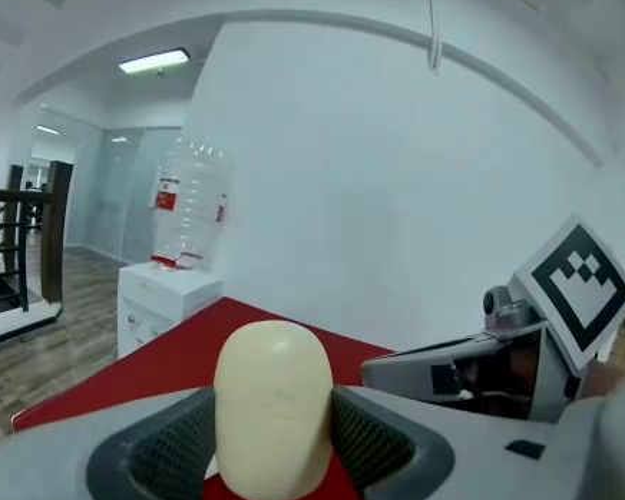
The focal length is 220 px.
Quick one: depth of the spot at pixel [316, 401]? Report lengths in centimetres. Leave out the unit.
8.1

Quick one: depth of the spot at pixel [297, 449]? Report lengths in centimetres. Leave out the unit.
6.9

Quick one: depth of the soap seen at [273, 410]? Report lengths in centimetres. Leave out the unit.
7.2

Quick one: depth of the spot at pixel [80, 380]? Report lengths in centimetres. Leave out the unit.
67.5

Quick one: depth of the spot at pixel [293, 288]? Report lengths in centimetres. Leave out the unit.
84.1

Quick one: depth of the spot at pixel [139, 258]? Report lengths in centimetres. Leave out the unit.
275.3

